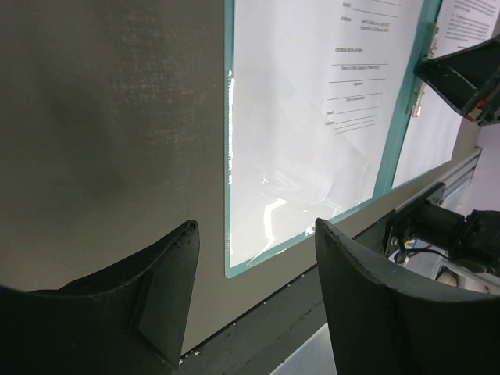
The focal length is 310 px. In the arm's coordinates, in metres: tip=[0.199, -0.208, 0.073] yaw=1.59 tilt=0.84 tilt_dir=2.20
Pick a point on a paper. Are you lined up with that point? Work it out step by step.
Paper: at (320, 64)
Going straight down, the gripper lands at: (191, 189)
Error right in the picture: about 0.114 m
Error up in the picture: about 0.069 m
Picture right, in the arm's axes = (cos(yaw), sin(yaw)) = (cos(1.59), sin(1.59)) = (-0.019, 1.000)
Picture up, in the arm's axes = (-sin(yaw), cos(yaw)) = (-1.000, -0.019)
Move = error right * picture right + error up * picture up = 0.114 * (-0.019, 1.000) + 0.069 * (-1.000, -0.019) = (-0.071, 0.113) m
Goal = tip + move = (0.199, -0.208) + (-0.071, 0.113) = (0.128, -0.095) m
Distance to move = sqrt((-0.071)^2 + 0.113^2) = 0.133 m
Lined up (within 0.02 m)? 0.133 >= 0.02, so no
